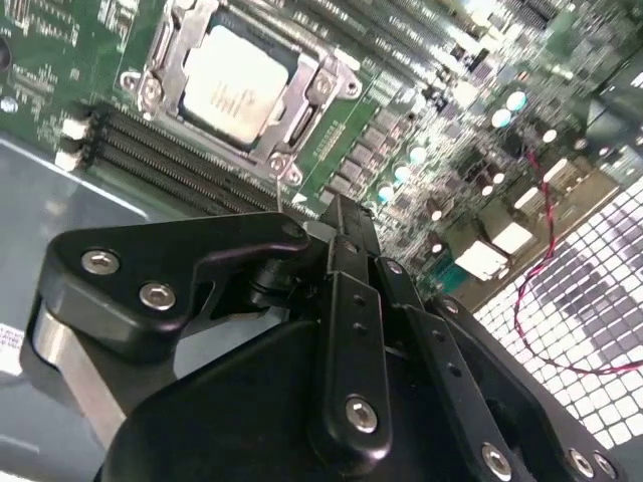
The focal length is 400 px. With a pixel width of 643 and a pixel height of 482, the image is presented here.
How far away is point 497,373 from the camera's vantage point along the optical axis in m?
0.098

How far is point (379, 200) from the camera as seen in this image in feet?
0.739

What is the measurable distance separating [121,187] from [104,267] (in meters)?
0.183

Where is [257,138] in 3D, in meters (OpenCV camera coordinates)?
(-0.032, -0.052, 0.204)

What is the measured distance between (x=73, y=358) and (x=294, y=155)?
0.159m

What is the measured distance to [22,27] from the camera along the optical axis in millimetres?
188

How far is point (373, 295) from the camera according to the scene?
96mm

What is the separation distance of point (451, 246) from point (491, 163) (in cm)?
4.9

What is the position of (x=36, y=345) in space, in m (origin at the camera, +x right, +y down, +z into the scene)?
(-0.053, 0.020, 0.074)

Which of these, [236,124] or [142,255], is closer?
[142,255]

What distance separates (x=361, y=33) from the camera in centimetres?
17.7

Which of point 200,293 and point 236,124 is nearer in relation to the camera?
point 200,293

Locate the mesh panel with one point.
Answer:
(593,342)

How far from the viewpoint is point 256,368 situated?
0.071 meters

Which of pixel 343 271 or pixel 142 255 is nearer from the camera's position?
pixel 142 255

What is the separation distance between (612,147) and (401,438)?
0.181 meters

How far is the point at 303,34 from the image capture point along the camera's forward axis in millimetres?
179

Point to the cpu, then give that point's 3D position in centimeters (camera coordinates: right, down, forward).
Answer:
(233, 82), at (-4.1, -7.4, 18.7)

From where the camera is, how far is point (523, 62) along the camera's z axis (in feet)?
0.592
